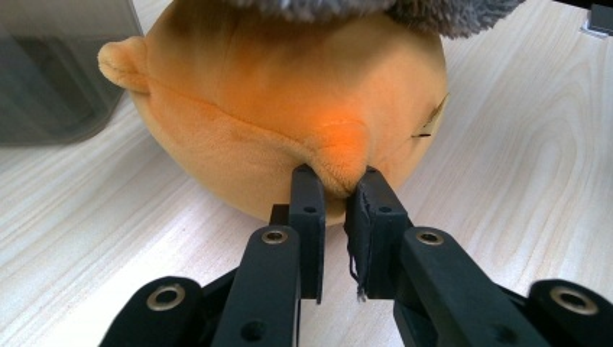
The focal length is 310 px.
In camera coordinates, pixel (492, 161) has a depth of 19.1 cm.
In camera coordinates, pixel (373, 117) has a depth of 10.8 cm.
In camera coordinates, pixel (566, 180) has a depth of 18.3 cm.
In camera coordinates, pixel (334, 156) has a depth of 9.3 cm.
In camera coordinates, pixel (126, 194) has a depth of 17.8 cm.
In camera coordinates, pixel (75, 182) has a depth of 18.3 cm.
